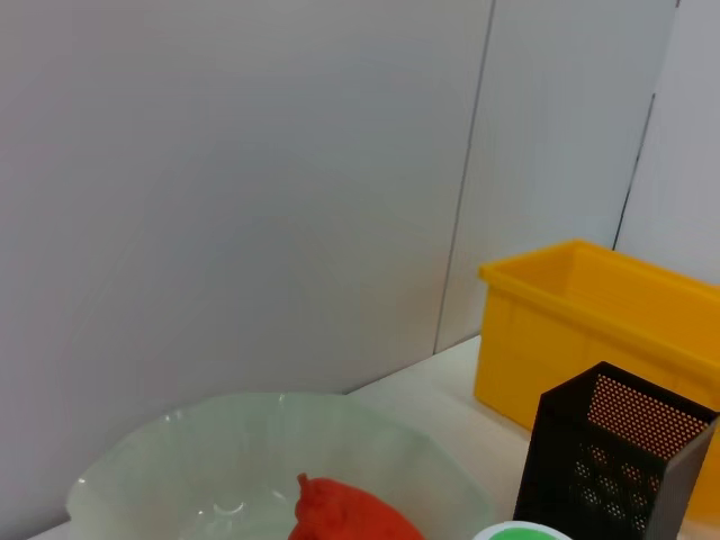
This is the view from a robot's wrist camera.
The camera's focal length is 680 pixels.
[INFO] the point at column 693, row 380 distance from lens: 16.7 inches
[INFO] lens-to-point at column 430, row 277 distance: 23.4 inches
[INFO] Euclidean the point at column 439, row 522–the point at column 213, row 44: 11.4 inches
[INFO] the point at column 312, row 52 depth from viewpoint: 16.3 inches
[INFO] the point at column 578, row 187-the point at column 213, row 44 closer to camera: The point at column 213, row 44
[INFO] depth reading for the point at column 439, row 522: 15.1 inches
